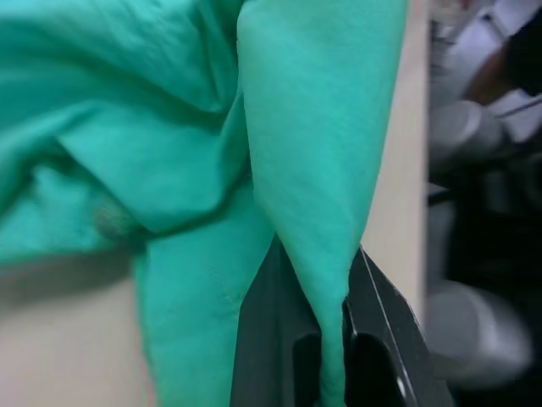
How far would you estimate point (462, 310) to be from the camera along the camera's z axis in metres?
0.293

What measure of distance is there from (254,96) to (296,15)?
0.059ft

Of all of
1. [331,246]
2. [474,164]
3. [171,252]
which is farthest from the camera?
[474,164]

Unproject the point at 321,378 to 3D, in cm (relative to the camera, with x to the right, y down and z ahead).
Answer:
(1.0, 3.3, 6.1)

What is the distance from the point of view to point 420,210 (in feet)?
0.632

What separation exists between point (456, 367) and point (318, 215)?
1.001ft

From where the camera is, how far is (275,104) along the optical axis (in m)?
0.066

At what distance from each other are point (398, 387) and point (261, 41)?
6.9 cm

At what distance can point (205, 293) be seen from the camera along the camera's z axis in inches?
3.97

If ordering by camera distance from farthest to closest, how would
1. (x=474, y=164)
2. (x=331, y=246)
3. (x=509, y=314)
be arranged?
(x=474, y=164) > (x=509, y=314) > (x=331, y=246)

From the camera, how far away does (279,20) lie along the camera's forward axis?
2.63 inches

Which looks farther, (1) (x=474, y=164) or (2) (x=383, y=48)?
(1) (x=474, y=164)

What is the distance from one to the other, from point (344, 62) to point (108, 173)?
0.082m

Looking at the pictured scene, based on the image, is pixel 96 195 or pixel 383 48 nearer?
pixel 383 48

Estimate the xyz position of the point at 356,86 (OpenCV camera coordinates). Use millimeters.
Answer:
(18, -23, 66)

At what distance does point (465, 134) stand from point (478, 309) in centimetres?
21.1

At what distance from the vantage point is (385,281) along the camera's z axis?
0.066 metres

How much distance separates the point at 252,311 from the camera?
6.2 centimetres

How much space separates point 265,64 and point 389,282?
5.1 centimetres

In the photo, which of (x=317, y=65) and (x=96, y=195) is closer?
(x=317, y=65)

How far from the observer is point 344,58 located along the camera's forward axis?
2.58 inches

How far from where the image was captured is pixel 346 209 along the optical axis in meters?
0.063

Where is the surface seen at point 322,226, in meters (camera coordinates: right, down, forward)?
(0.010, 0.005, 0.061)
